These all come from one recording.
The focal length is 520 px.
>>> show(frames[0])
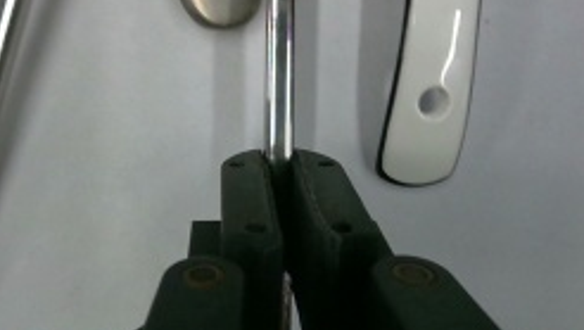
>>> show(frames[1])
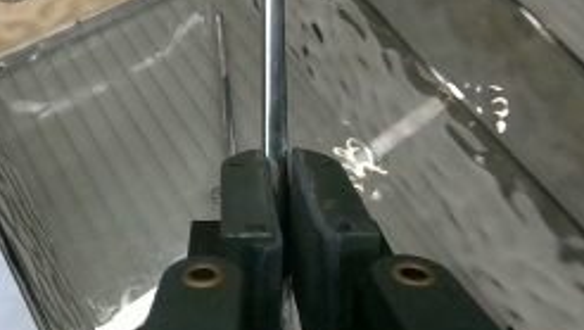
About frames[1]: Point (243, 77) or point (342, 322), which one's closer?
point (342, 322)
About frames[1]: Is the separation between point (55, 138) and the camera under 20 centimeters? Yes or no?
no
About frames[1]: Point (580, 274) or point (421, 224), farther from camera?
point (421, 224)
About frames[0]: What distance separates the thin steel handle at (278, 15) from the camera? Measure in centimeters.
11.4
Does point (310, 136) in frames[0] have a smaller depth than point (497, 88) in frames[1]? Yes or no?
yes
